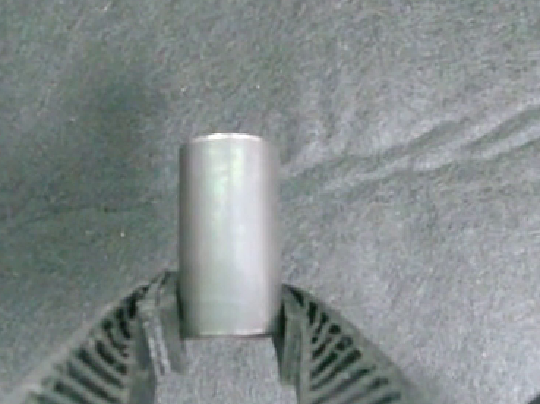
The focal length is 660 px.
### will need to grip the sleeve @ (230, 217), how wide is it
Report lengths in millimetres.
19 millimetres

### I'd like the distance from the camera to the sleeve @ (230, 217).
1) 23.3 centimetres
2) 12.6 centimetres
2)

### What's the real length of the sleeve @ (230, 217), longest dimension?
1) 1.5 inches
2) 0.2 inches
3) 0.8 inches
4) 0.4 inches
1)

